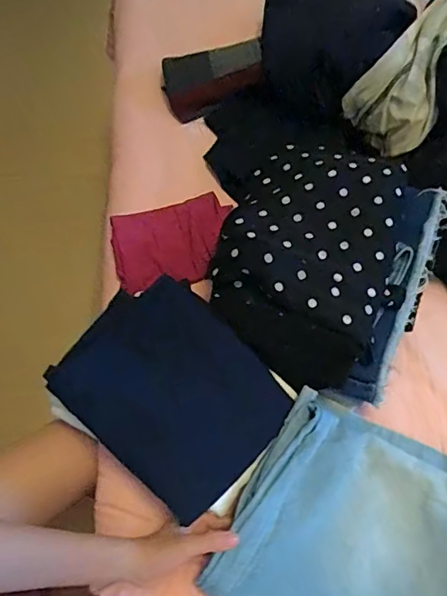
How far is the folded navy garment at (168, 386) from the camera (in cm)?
52.0
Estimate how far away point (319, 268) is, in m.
0.516
